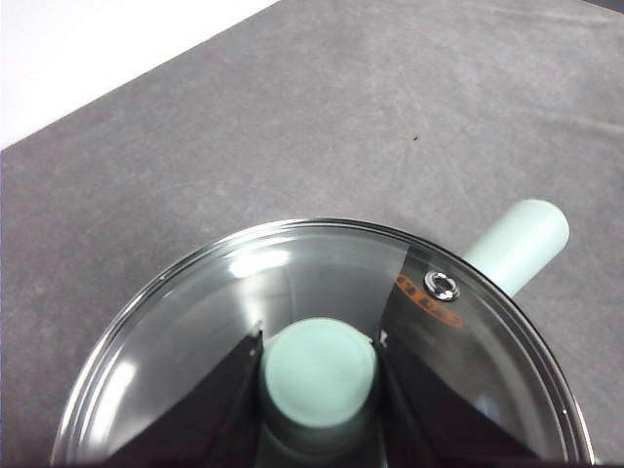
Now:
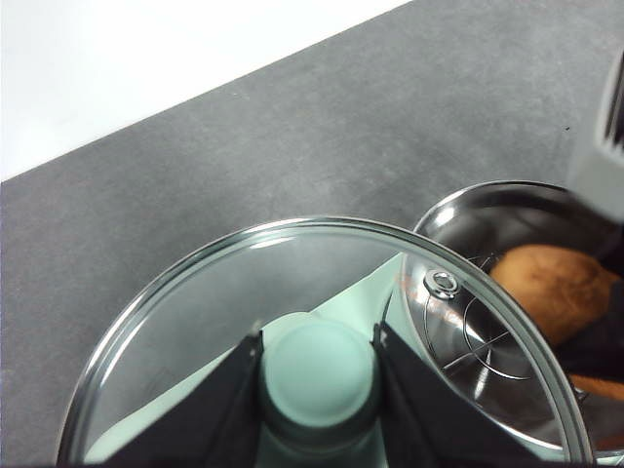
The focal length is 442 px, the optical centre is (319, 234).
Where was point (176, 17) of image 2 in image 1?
out of view
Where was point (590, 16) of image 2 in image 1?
[427, 14]
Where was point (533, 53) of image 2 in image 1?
[370, 62]
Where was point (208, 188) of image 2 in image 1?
out of view
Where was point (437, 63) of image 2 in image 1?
[262, 89]
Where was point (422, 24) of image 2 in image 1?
[244, 49]
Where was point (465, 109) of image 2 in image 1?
[298, 136]
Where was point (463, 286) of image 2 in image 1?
moved
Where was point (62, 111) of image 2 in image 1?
out of view
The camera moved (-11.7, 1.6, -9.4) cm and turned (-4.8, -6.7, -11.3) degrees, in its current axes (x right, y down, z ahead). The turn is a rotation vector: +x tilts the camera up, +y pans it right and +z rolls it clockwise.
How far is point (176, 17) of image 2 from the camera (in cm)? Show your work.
Same point in image 1: out of view, so can't triangulate
Estimated depth ≈ 43.6 cm
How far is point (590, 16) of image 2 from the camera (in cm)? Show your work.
Same point in image 1: (427, 14)
Lens distortion: small
Corrected for the turn = (427, 14) rotated by (4.8, 6.7, 11.3) degrees = (539, -11)
Shift in x = 539 − 590 = -51 px
Pixels from centre = 539 − 319 = 220 px
Depth = (focal length × move right − pixels from centre × move ahead) / shift = (442 × (-11.7) − 220 × (-9.4)) / (-51) = (-5171.4 − (-2068)) / (-51) = -3103.4 / (-51) = 60.9 cm
